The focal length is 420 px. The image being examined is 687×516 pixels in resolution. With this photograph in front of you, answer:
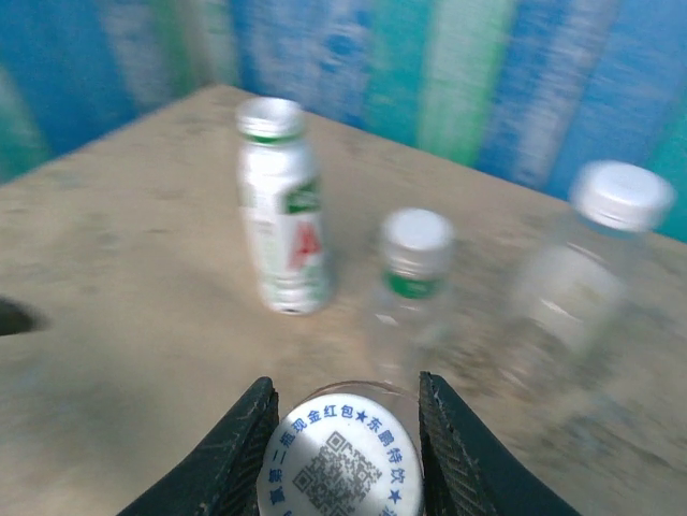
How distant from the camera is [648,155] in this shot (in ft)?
1.522

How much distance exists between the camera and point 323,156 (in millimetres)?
609

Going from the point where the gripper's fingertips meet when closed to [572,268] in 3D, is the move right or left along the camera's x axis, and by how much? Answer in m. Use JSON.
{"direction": "right", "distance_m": 0.142}

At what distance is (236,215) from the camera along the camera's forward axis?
0.520 m

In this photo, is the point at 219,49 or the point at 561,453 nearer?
the point at 561,453

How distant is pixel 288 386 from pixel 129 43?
0.652m

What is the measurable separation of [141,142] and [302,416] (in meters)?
0.676

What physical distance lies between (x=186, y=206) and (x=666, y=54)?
1.797 ft

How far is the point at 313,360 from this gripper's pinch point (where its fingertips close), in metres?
0.290

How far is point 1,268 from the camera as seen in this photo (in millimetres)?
461

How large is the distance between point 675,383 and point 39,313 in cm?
59.6

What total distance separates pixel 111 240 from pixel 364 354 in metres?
0.330

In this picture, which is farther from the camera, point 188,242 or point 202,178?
point 202,178

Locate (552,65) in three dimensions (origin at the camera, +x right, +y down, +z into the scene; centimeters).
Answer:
(23.6, -21.5, 47.2)

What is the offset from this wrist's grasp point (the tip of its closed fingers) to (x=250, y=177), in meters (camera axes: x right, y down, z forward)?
(-0.070, -0.090, 0.214)

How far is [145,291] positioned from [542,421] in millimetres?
392

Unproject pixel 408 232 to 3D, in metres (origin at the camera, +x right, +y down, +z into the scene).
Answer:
(0.040, -0.014, 0.257)

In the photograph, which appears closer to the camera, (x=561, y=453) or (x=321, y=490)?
(x=321, y=490)

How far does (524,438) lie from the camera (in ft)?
1.072

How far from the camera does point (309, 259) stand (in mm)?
362

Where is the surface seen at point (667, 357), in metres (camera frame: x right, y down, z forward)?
(0.292, 0.092, 0.375)

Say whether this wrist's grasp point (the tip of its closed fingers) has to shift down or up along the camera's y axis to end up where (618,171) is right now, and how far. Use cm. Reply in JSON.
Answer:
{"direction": "up", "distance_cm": 7.9}

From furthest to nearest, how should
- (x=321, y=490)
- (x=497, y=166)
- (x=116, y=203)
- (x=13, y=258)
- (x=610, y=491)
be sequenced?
(x=497, y=166)
(x=116, y=203)
(x=13, y=258)
(x=610, y=491)
(x=321, y=490)

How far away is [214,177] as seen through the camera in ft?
1.889

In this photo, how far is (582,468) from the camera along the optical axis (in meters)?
0.311

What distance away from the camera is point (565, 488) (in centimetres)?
30.1

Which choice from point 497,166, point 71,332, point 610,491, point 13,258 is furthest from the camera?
point 497,166
